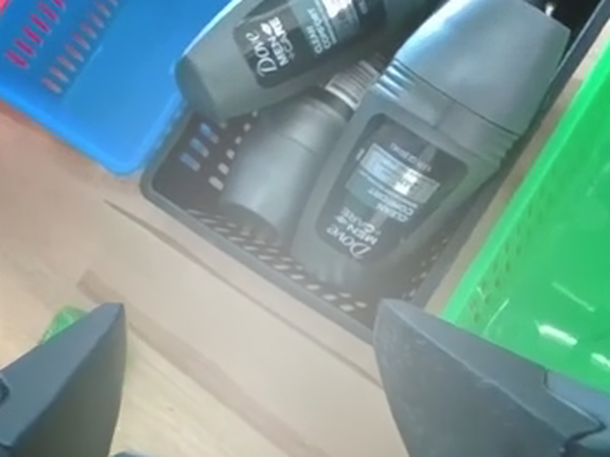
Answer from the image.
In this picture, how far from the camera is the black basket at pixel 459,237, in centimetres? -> 18.5cm
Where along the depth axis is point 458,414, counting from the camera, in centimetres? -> 8.3cm
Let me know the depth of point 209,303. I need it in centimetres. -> 25.3cm
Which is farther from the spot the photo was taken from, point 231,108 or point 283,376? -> Point 283,376
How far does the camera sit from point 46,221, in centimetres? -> 28.0cm
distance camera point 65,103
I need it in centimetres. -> 29.0cm
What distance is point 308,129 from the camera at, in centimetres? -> 21.7cm
